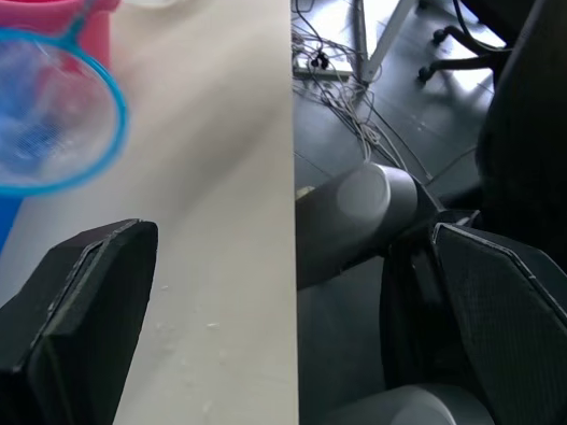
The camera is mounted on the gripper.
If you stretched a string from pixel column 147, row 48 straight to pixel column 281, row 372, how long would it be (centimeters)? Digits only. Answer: 30.0
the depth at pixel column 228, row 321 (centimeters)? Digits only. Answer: 26.5
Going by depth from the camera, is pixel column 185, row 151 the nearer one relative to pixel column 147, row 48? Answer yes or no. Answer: Yes.
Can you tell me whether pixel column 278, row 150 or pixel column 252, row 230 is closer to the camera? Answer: pixel column 252, row 230
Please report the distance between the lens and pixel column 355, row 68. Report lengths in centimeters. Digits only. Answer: 148.3
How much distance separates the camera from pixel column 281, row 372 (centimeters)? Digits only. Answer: 25.7
